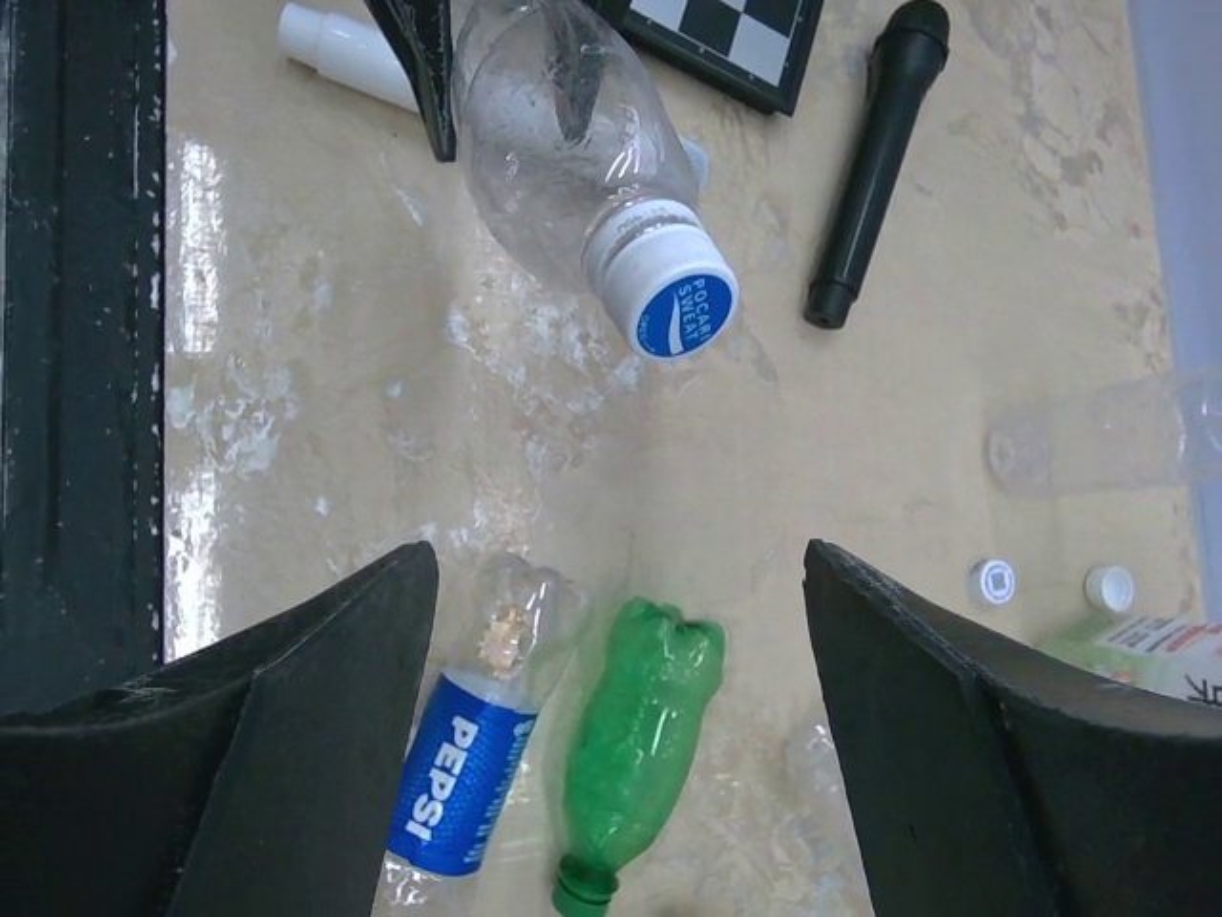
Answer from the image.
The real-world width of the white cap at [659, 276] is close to 29 millimetres.
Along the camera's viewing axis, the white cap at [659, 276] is 167 millimetres out.
